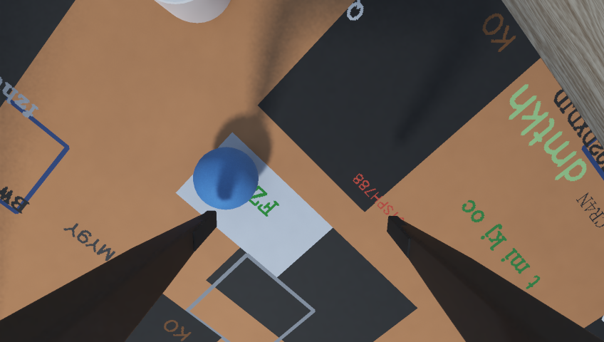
Tell me whether the ball is left or right of the end effector.
A) left
B) right
Answer: A)
What side-to-side motion aligns the claw with point column 560, row 102?
A) 0.176 m to the right
B) 0.176 m to the left
Answer: A)
If I want the fingers aimed exactly at point column 381, row 231, how do I shift them without going forward?
A) 0.061 m to the right / 0.031 m up
B) 0.061 m to the right / 0.031 m down
C) 0.061 m to the left / 0.031 m up
D) 0.061 m to the left / 0.031 m down
Answer: B)
Where is the ball vertically relative to where my hand is pointing, in the wrist camera image?
A) 0.021 m down
B) 0.021 m up
Answer: B)
Along the approach vector, what's the offset from the TCP to the ball in metres?
Answer: 0.011 m.
camera view, up or down, to get the fingers pointed at point column 496, row 239
A) up
B) down
Answer: B)
How far forward, along the gripper's axis, is point column 496, row 239 from the tips of the jaws?
A) 0.035 m
B) 0.057 m
Answer: B)
